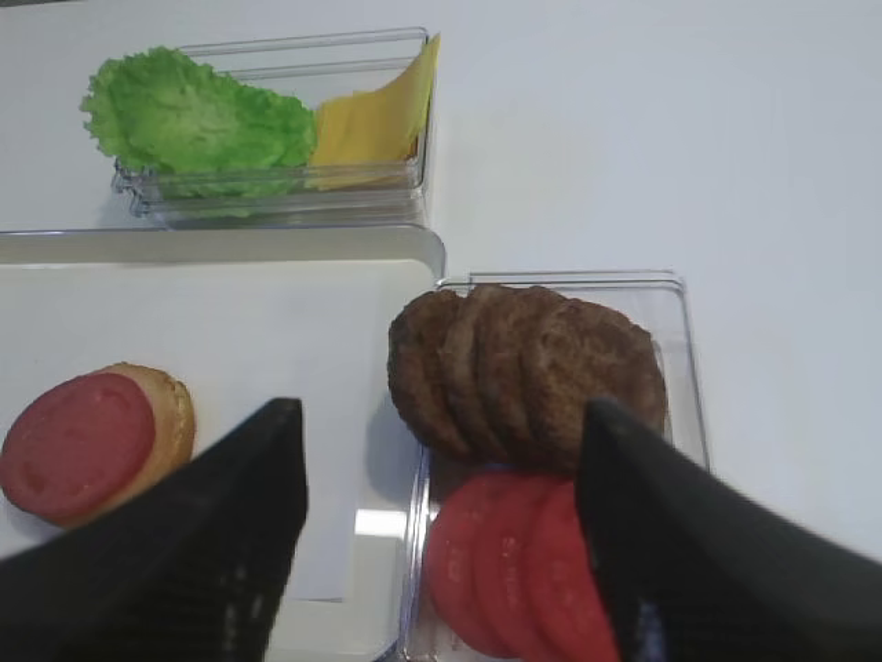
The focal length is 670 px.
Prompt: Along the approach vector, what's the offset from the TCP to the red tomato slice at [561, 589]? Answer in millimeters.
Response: 122 millimeters.

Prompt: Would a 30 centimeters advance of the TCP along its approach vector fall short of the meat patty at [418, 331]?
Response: Nope.

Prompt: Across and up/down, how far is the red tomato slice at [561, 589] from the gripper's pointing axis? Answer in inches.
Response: Right: 2.0 inches / down: 5.9 inches.

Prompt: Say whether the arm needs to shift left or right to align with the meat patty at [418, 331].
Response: Left.

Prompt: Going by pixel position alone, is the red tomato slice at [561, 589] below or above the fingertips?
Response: Below.

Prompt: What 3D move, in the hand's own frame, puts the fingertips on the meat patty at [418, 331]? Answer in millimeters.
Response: Left: 11 millimeters / down: 59 millimeters / forward: 190 millimeters.

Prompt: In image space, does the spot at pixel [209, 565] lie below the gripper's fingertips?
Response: Yep.

